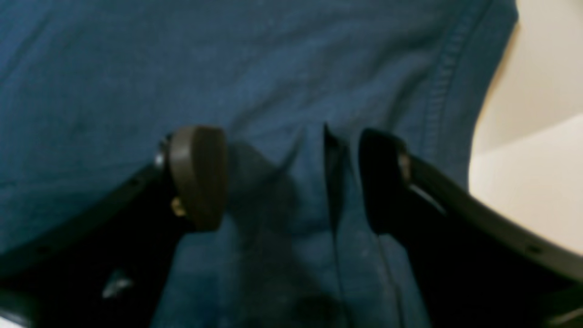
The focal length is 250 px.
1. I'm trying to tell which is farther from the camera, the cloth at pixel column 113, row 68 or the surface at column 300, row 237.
the cloth at pixel column 113, row 68
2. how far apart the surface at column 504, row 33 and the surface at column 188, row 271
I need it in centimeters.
roughly 19.5 cm
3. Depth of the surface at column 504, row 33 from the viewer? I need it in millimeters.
roughly 131 mm
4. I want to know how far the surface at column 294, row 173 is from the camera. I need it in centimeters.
roughly 10.6 cm
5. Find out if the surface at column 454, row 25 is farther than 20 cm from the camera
no
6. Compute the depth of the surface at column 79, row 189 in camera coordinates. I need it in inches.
roughly 4.2 in
